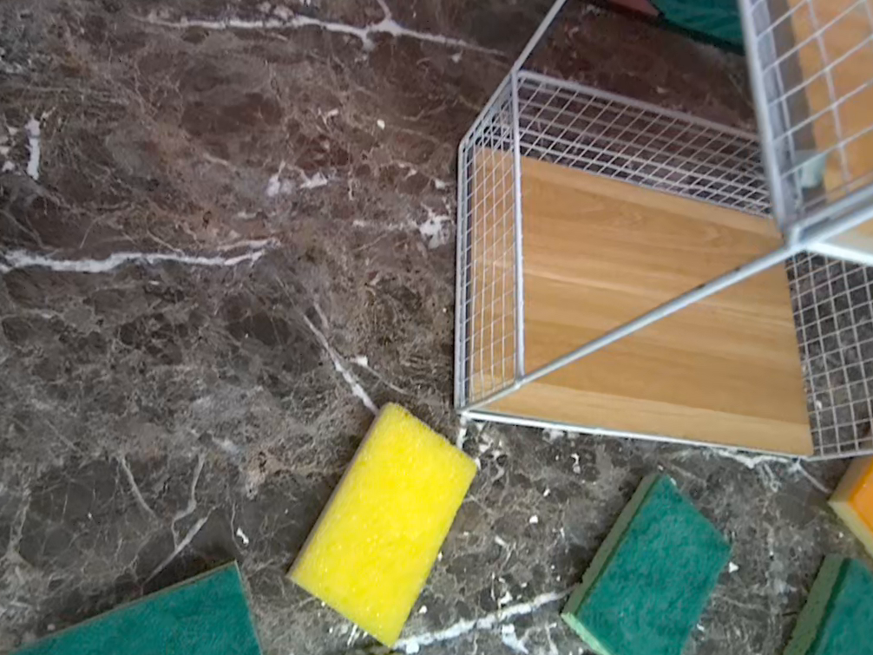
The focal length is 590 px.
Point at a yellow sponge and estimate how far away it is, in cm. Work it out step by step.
Location: (383, 525)
Endpoints: (338, 611), (439, 436)
Span in the image = √((439 − 338)² + (611 − 436)²) = 202 px
True span ≈ 11.2 cm
Depth = focal length × true span / span in the image = 590 × 11.2 / 202 = 32.7 cm
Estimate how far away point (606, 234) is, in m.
0.456
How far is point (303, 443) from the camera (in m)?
0.364
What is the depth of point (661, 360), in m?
0.439
